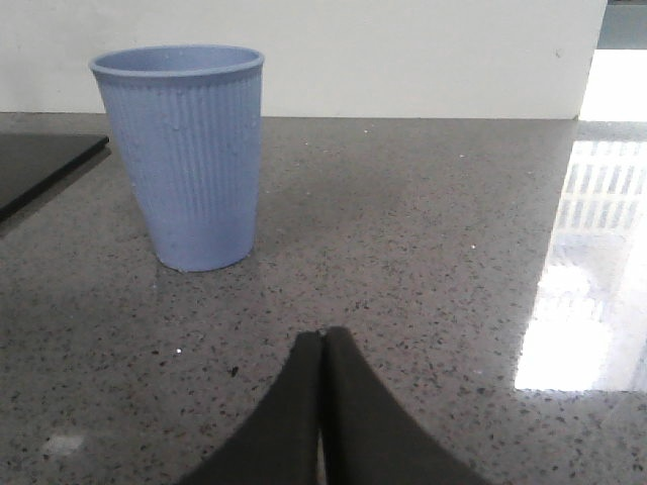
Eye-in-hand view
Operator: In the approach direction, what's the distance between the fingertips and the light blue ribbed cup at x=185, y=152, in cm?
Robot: The light blue ribbed cup at x=185, y=152: 13.1 centimeters.
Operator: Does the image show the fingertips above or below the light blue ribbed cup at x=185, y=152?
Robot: The fingertips appear below the light blue ribbed cup at x=185, y=152 in the image.
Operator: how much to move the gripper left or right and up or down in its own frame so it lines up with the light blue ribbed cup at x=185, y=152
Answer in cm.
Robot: It's 6.5 centimeters left and 2.5 centimeters up in the gripper's frame.
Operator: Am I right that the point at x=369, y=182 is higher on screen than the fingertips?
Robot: Yes.
